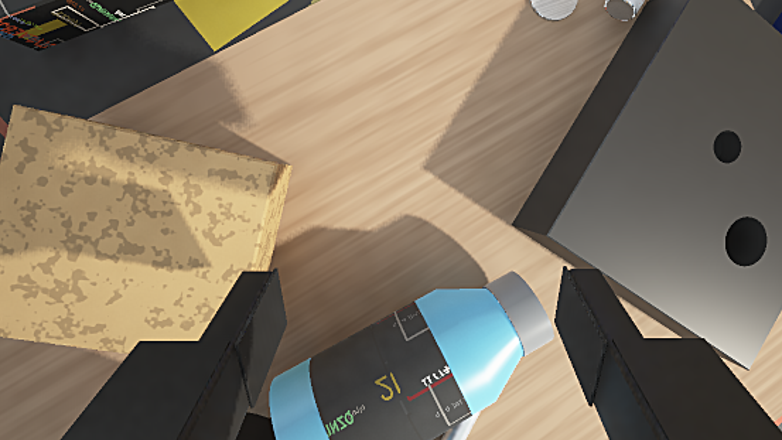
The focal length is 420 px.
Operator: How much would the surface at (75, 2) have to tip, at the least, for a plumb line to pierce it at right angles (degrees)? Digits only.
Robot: 90
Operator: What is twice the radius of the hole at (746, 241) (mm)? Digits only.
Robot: 21
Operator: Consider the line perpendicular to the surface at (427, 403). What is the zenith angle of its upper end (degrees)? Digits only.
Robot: 1
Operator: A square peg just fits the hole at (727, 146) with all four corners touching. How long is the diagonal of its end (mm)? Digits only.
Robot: 13
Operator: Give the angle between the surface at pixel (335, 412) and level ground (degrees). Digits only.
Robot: 30
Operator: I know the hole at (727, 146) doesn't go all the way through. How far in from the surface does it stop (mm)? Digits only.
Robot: 9
